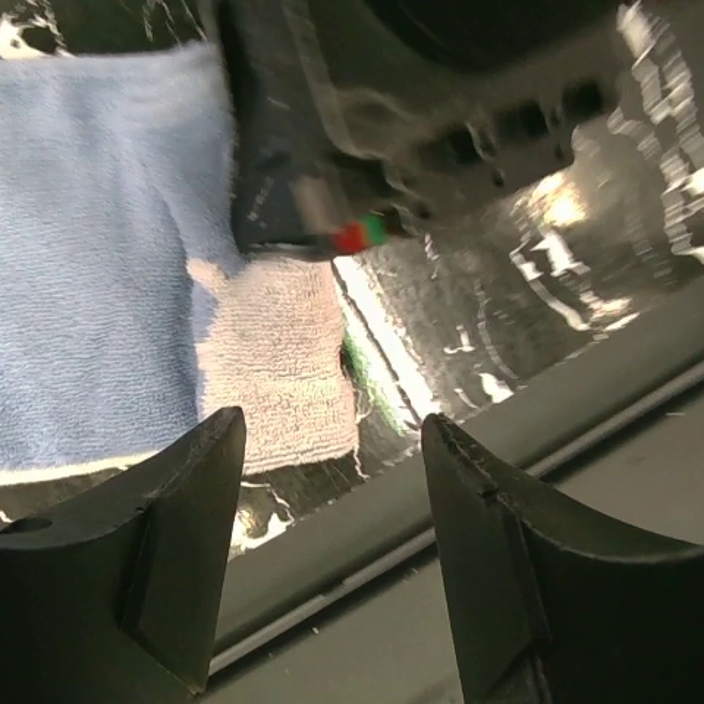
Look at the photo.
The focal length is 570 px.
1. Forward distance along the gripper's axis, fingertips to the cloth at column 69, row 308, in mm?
Roughly 57 millimeters.
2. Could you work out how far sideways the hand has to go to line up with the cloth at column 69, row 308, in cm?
Left by 9.2 centimeters.
